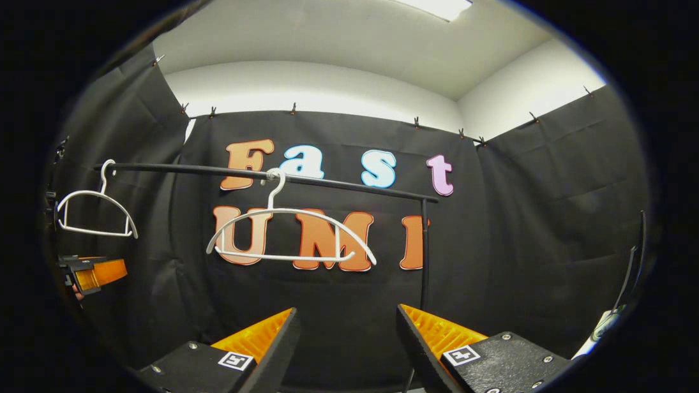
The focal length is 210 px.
Q1. Does the camera see the spot at pixel column 249, row 229 at a greater distance than the spot at pixel column 486, row 265?
A) Yes B) No
A1. B

Q2. How far into the scene is the spot at pixel column 364, row 204, counting from the camera?
A) 67.4cm B) 103.4cm C) 158.5cm
A2. B

Q3. How much farther away does the spot at pixel column 464, row 83 sit than the spot at pixel column 347, row 254?
A) 95.0cm B) 43.8cm
A3. A

Q4. What's the camera depth reading for the spot at pixel column 417, row 240?
A) 40.9cm B) 25.9cm C) 64.6cm D) 101.9cm
A4. D

Q5. How far is the spot at pixel column 319, row 208 from me, looking through this camera?
A) 99.1cm B) 22.3cm C) 10.6cm D) 47.0cm
A5. A

